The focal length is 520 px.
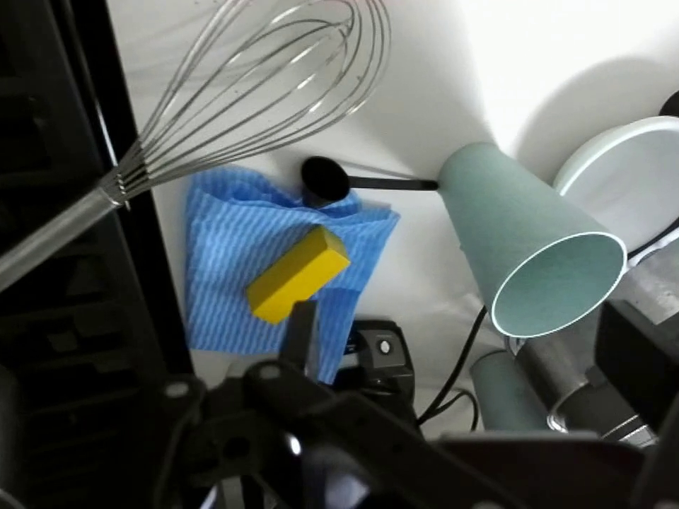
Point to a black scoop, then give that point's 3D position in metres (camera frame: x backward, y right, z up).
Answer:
(325, 182), at (-0.357, -0.010, 0.049)

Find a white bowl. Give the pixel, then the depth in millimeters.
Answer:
[641,177], 428 millimeters

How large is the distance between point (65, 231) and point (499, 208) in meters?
0.252

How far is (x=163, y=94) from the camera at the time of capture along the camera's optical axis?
0.307 meters

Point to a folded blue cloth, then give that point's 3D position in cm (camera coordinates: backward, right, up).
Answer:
[224,282], at (-39.8, -8.7, -2.1)

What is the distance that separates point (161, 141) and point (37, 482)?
35.9 centimetres

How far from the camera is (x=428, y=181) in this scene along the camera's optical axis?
0.395 meters

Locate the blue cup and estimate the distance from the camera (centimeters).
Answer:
(508, 206), 31.7 centimeters

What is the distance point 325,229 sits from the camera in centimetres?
38.9

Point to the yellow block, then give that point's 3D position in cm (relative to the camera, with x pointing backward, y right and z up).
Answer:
(298, 274), at (-38.2, -3.0, -1.5)

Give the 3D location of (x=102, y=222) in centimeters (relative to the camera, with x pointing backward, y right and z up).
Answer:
(-31.3, -13.9, 1.9)

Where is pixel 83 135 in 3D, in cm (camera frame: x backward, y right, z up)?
(-28.0, -13.5, 6.3)

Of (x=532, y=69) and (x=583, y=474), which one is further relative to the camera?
(x=532, y=69)

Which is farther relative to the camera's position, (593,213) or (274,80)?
(593,213)

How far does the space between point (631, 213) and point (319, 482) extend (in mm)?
441

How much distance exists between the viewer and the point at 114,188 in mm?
287

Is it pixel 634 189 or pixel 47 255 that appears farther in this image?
pixel 634 189

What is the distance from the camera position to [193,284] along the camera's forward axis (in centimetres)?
38.8

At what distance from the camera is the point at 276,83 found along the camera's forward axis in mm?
318

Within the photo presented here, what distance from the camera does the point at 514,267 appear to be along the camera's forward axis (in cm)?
28.7

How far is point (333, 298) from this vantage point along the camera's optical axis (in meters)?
0.444

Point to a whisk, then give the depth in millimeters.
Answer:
[246,113], 326 millimeters

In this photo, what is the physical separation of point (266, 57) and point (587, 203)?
298mm
